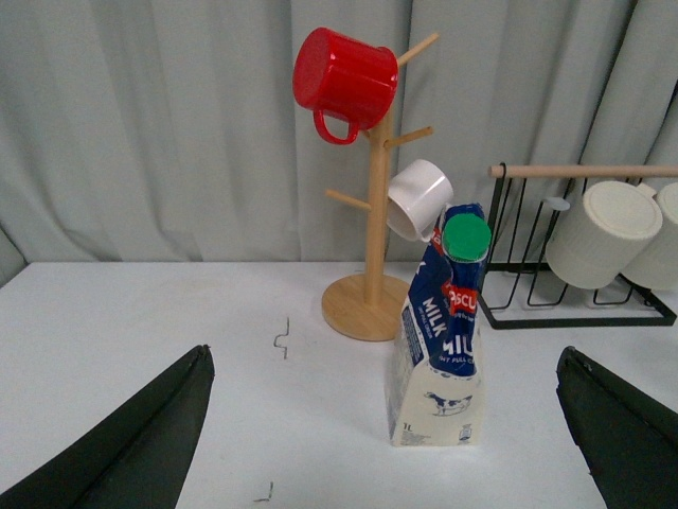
(1) Is the milk leftward or rightward of the gripper?
Solution: Right.
(2) How deep is the milk relative to the fingertips, in the gripper's pointing direction?
Solution: About 14.5 centimeters.
